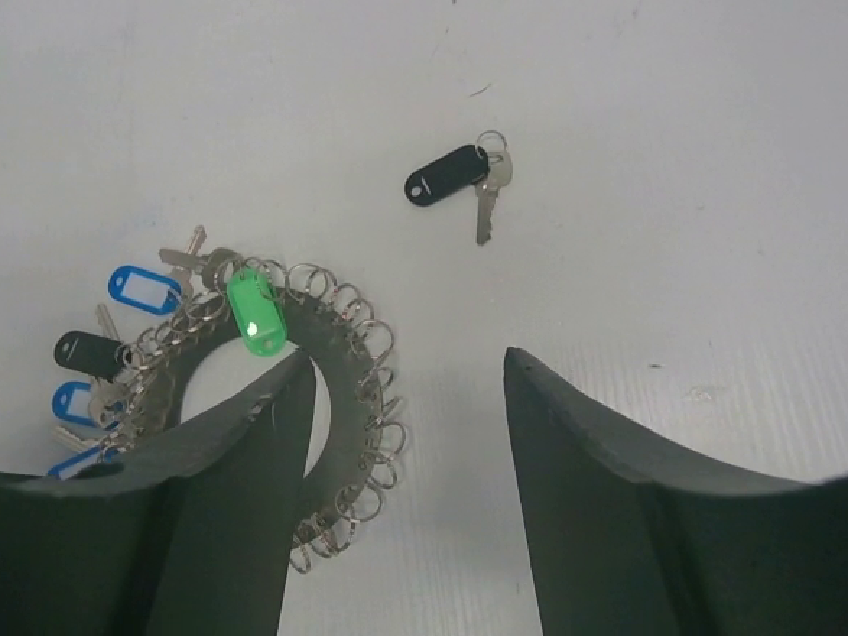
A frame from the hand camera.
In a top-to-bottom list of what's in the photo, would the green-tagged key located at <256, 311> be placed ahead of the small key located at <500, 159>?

no

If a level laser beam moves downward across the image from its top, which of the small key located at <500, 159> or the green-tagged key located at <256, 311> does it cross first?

the small key

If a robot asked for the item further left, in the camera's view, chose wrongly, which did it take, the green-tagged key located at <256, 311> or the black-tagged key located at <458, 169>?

the black-tagged key

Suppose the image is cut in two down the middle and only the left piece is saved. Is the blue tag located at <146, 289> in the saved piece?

yes

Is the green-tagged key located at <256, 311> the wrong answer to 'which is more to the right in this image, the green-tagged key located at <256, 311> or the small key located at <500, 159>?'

yes

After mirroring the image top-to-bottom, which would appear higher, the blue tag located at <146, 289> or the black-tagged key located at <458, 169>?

the blue tag

